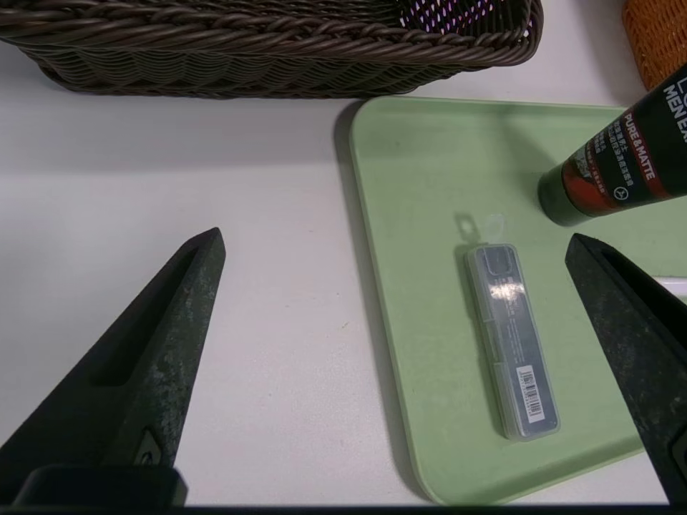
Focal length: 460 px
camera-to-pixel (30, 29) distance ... 17.1 cm.
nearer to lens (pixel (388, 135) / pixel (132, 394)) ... Pixel (132, 394).
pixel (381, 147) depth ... 31.8 cm.
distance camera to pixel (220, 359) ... 25.0 cm.
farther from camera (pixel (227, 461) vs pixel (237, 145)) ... Pixel (237, 145).
